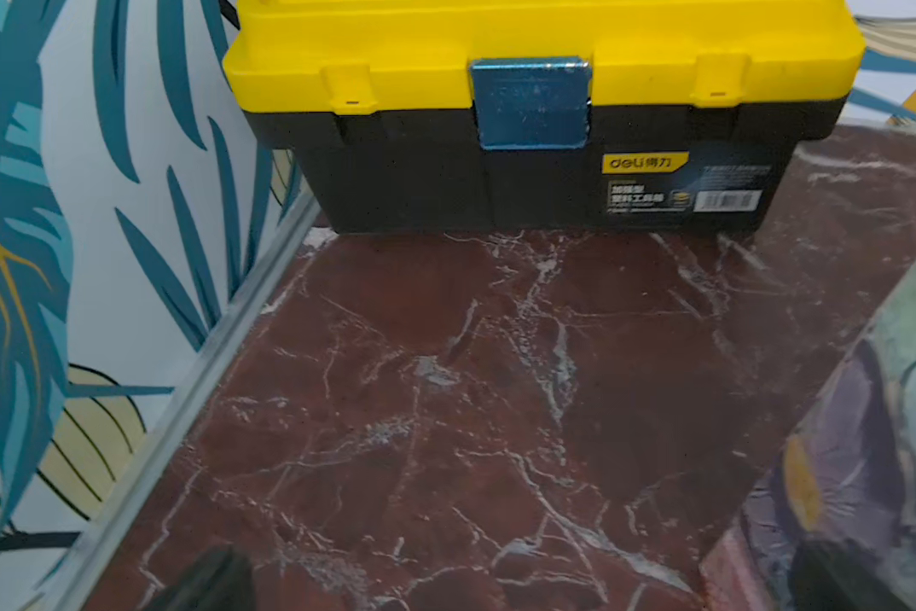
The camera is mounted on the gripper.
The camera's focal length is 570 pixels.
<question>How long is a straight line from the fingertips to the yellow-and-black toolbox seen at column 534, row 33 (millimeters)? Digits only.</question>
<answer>263</answer>
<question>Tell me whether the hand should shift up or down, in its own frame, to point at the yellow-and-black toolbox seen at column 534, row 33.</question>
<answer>up</answer>
